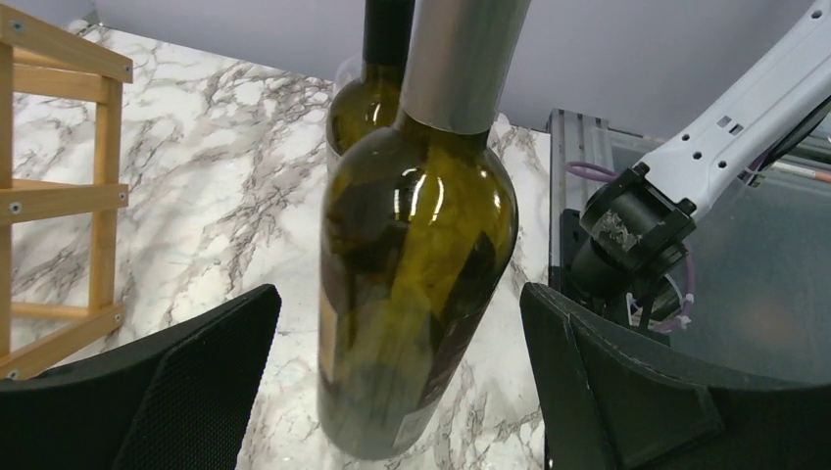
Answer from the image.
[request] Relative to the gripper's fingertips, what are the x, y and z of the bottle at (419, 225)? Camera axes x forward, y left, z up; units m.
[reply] (-0.026, -0.007, 0.023)
